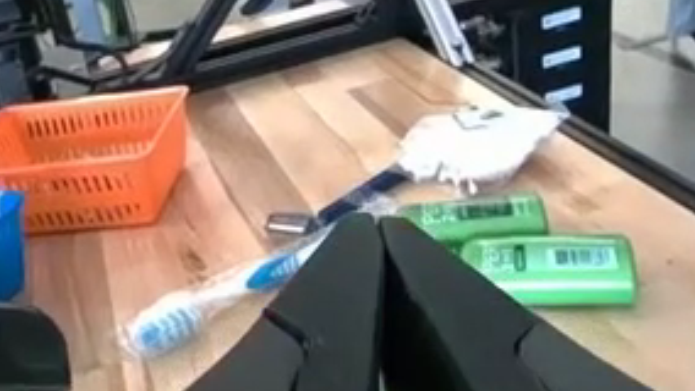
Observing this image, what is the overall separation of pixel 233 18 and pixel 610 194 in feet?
1.558

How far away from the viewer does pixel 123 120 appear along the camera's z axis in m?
0.590

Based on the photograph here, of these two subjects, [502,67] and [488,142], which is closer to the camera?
[488,142]

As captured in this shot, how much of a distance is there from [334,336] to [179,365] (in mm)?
348

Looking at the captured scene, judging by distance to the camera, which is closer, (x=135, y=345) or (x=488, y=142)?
(x=135, y=345)

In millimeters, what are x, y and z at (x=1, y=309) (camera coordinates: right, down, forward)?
(-81, 26, 182)

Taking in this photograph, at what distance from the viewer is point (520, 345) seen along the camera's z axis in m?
0.071

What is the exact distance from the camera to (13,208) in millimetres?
458

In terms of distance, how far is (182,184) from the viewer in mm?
578

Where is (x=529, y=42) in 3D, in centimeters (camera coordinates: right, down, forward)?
(19.2, -16.3, 84.1)

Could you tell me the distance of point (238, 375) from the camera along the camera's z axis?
65 mm

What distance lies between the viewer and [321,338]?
0.233 feet

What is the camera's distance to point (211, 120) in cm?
67.5

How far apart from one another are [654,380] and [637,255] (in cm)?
9.3

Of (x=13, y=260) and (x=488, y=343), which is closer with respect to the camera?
(x=488, y=343)

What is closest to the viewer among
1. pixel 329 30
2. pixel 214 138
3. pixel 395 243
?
pixel 395 243

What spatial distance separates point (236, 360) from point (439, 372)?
0.019m

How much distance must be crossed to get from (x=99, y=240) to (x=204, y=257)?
0.085 metres

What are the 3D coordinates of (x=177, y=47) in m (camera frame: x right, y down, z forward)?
(-0.159, -0.138, 0.722)

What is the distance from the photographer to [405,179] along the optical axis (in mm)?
526

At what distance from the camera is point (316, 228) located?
0.469 metres

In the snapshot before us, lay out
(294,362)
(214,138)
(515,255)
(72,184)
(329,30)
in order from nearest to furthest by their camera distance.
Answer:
(294,362) < (515,255) < (72,184) < (214,138) < (329,30)

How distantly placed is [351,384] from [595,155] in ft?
1.620
